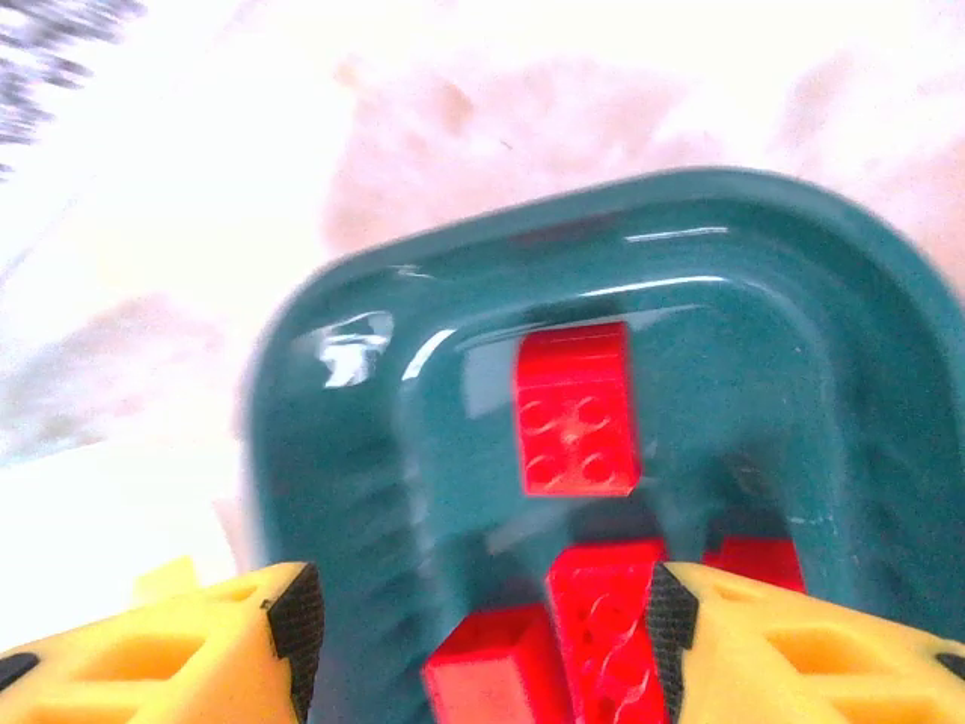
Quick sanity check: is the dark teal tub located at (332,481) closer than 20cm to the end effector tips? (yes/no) yes
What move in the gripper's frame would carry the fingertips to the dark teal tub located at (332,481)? left 4.7cm; down 4.1cm; forward 8.4cm
